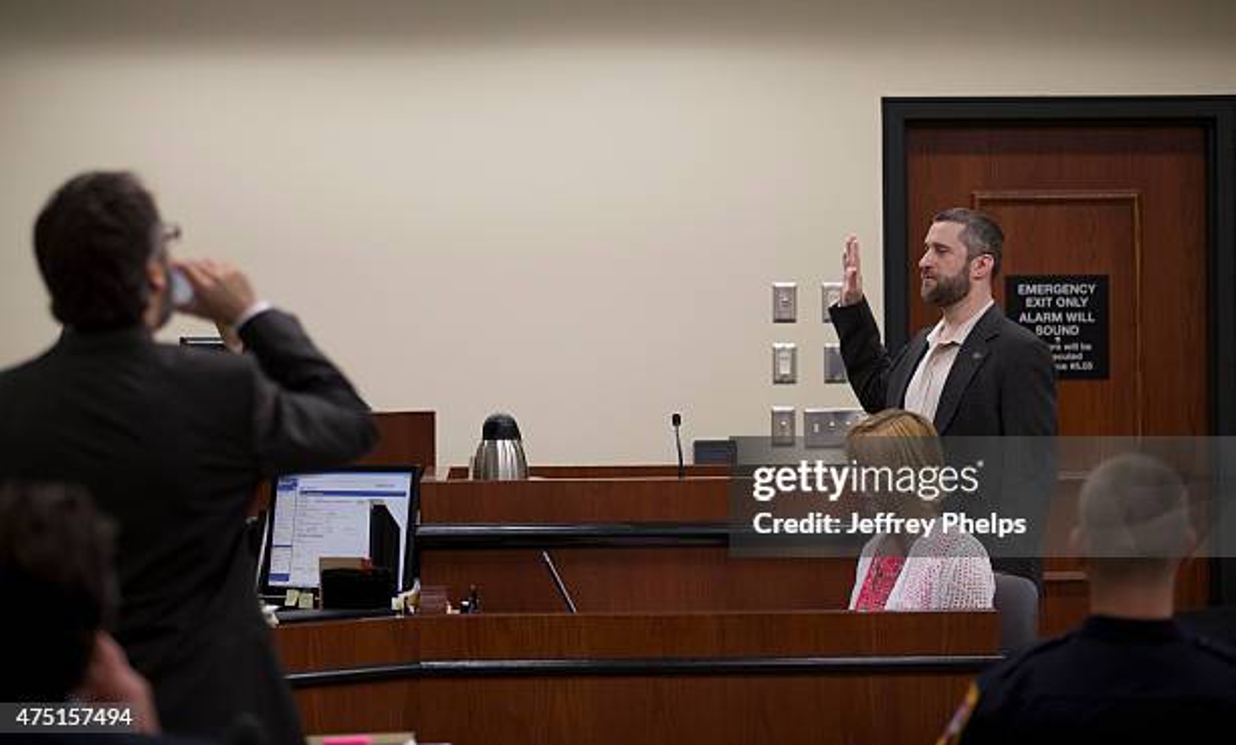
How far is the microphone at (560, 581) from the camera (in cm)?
780.1
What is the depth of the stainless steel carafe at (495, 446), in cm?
876.6
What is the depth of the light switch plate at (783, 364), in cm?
1192.2
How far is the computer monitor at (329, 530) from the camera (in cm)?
755.5
